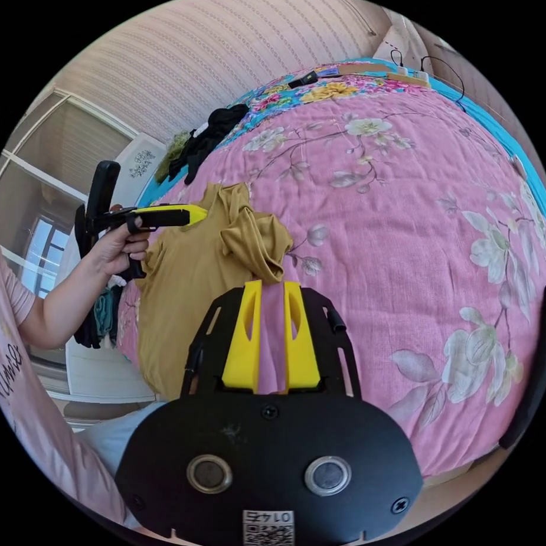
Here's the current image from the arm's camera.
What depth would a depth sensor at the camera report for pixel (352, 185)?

roughly 21.7 cm

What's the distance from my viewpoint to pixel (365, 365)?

roughly 13.9 cm

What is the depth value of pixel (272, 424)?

roughly 3.8 cm

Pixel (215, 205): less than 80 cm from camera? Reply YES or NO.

YES

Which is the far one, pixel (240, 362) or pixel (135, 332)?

pixel (135, 332)

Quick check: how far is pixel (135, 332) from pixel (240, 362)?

roughly 63.2 cm

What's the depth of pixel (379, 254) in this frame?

roughly 16.7 cm

